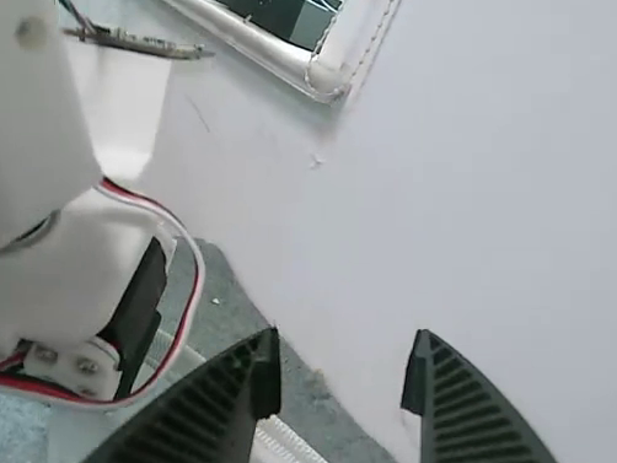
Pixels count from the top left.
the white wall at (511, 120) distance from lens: 451 mm
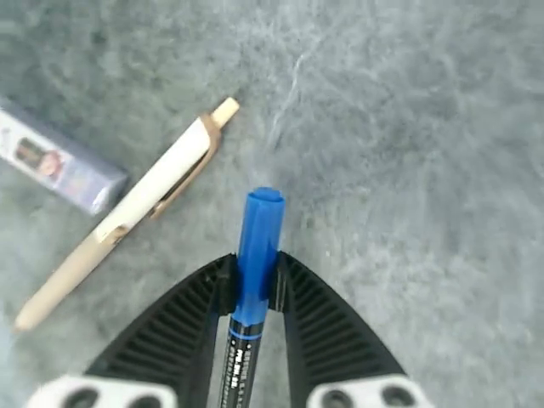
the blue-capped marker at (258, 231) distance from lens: 123 mm
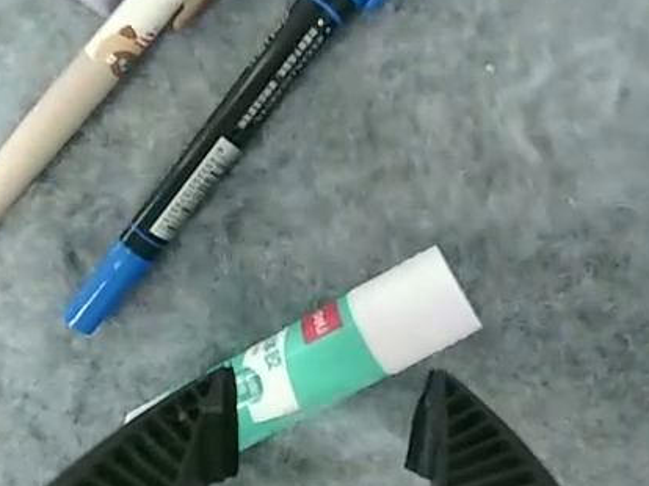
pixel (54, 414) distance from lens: 183 mm
